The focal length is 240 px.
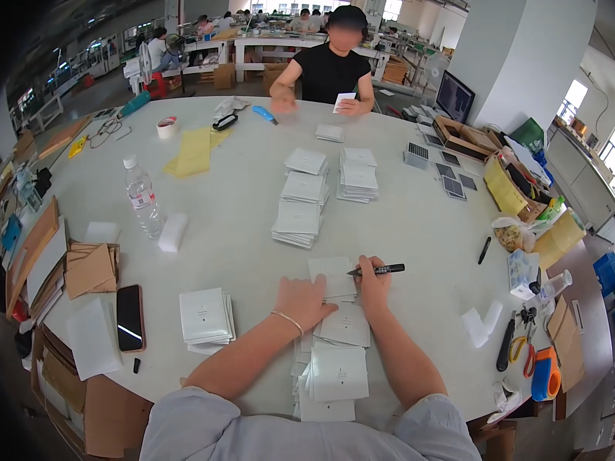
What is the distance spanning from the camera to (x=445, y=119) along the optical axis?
947 mm

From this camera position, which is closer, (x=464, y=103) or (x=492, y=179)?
(x=492, y=179)

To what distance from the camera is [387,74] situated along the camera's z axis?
8.604ft

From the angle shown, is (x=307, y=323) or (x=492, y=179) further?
(x=492, y=179)

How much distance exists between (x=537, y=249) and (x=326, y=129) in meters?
0.89

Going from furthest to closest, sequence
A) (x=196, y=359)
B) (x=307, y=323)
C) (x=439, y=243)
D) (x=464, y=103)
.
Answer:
(x=464, y=103) > (x=439, y=243) > (x=196, y=359) > (x=307, y=323)

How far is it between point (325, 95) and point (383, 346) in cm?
103.6

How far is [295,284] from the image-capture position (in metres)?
0.41

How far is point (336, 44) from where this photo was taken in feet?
2.68

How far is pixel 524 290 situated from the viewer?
44.3 cm

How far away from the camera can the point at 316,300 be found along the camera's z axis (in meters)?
0.39

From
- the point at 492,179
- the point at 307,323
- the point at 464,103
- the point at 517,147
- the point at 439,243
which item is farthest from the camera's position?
the point at 464,103

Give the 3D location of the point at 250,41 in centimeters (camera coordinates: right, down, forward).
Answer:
(-87.0, -255.1, 239.8)

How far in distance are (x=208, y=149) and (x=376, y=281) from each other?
2.203ft

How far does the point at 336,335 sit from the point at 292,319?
0.341 feet

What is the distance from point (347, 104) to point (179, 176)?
65.0cm

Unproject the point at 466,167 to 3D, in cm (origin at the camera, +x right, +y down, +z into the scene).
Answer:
(67.2, -27.6, 81.9)

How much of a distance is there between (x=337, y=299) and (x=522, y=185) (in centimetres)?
75.4

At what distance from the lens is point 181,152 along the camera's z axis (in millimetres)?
724

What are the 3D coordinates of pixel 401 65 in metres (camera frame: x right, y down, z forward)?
(1.323, -2.484, 2.692)

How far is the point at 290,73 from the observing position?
918mm

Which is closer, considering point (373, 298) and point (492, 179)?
point (373, 298)

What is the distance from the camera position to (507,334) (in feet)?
1.31
